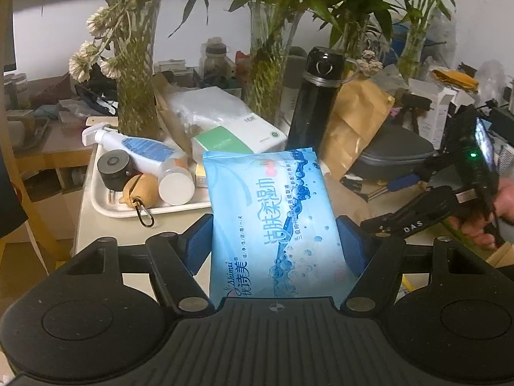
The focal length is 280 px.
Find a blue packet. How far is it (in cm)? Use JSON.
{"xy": [275, 244], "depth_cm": 12.7}
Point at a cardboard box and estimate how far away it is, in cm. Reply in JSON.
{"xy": [506, 249], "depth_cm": 20.4}
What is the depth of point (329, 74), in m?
0.415
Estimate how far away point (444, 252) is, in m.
0.081
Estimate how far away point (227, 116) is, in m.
0.505
